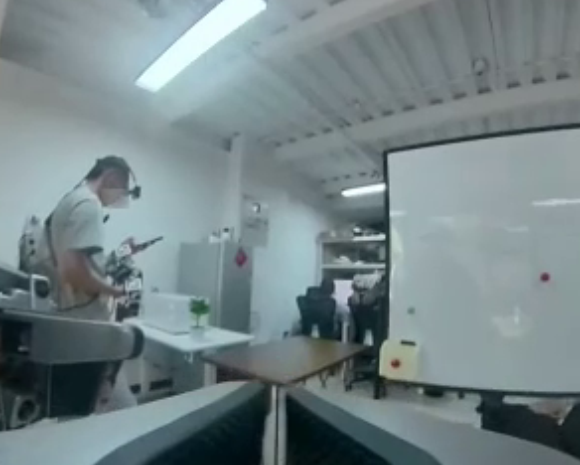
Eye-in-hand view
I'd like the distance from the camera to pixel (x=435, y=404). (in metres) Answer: approx. 2.82 meters
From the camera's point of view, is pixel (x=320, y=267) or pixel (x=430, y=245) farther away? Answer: pixel (x=320, y=267)
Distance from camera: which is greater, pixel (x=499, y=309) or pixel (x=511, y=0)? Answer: pixel (x=511, y=0)
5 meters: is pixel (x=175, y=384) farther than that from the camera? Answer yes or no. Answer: no
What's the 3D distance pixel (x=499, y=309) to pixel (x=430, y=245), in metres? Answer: approx. 0.35 meters
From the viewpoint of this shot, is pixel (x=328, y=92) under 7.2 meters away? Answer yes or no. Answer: yes
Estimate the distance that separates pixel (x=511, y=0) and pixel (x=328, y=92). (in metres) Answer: approx. 1.90 meters
